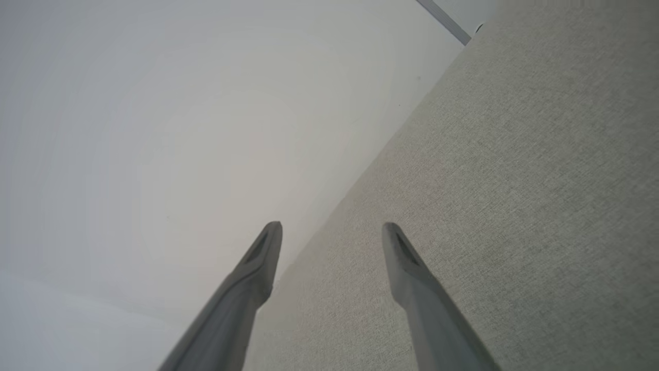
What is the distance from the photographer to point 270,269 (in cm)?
9.0

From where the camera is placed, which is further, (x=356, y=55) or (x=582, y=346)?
(x=356, y=55)

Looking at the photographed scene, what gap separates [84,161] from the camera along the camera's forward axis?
63.3 cm

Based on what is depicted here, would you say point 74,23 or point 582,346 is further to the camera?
point 74,23

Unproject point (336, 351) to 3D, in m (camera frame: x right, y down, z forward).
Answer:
(0.008, 0.173, 0.262)

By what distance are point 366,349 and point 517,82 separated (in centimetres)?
27.3

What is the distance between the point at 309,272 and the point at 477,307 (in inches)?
11.82

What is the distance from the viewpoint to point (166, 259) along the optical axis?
812 mm

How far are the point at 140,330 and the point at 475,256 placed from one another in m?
1.262

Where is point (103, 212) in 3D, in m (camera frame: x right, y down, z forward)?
(-0.643, 0.081, 0.711)

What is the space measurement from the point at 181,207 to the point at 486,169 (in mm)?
741

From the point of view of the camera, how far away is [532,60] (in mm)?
218

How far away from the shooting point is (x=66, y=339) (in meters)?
0.985

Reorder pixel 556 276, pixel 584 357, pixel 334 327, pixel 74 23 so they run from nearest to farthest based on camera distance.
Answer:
pixel 584 357 < pixel 556 276 < pixel 334 327 < pixel 74 23

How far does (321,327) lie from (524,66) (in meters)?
0.345

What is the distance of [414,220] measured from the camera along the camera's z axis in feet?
0.817

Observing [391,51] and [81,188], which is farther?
[81,188]

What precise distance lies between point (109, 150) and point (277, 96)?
44.6cm

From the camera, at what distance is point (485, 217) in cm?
18.5

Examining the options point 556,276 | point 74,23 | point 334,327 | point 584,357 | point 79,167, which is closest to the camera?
point 584,357

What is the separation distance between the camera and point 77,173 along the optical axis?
64.9 centimetres

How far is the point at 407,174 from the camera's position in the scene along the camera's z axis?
0.300 m

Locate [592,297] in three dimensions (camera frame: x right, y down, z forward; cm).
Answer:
(12.8, 5.5, 11.8)
